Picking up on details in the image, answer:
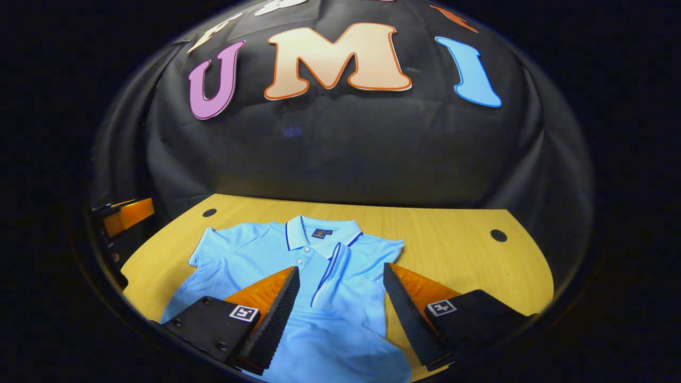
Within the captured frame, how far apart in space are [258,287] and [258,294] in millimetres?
10

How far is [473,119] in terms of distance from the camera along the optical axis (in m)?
0.294

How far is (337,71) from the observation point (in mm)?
290

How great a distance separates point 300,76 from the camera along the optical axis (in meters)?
0.299

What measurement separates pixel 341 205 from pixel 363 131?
0.744 feet

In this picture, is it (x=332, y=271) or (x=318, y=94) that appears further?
(x=318, y=94)

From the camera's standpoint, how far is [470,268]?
0.221 metres

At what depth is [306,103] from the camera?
0.338 metres

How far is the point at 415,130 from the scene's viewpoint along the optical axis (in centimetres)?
34.2

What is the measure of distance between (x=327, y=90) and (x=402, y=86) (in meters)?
0.173

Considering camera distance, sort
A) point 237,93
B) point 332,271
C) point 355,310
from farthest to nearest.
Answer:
point 237,93 > point 332,271 > point 355,310

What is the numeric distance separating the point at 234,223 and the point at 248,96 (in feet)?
1.276

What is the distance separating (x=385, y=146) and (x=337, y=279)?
329 mm

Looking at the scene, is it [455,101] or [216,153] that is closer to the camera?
[455,101]

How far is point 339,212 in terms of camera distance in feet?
1.424

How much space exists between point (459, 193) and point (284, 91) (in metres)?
0.562

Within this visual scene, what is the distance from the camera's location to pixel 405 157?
0.381 metres

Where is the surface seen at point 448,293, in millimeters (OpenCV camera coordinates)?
(70, 72, 77)

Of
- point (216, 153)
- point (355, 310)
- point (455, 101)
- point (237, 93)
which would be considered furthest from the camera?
point (216, 153)

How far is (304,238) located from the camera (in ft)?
1.081

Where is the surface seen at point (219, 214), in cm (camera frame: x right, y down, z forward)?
(-36.7, 6.4, 41.6)

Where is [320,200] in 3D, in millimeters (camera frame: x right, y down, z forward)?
(-58, 16, 481)

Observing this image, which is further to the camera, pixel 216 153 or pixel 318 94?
pixel 216 153
